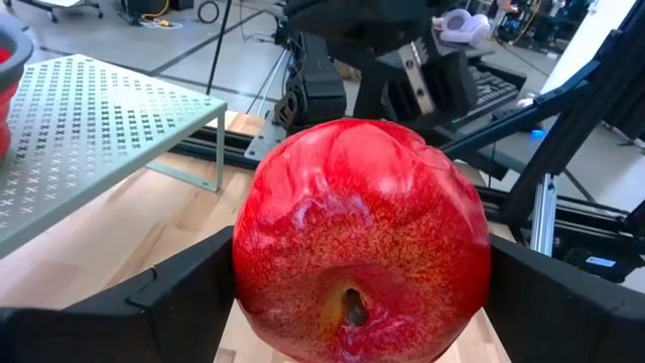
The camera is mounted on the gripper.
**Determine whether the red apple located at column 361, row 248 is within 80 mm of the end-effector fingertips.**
yes

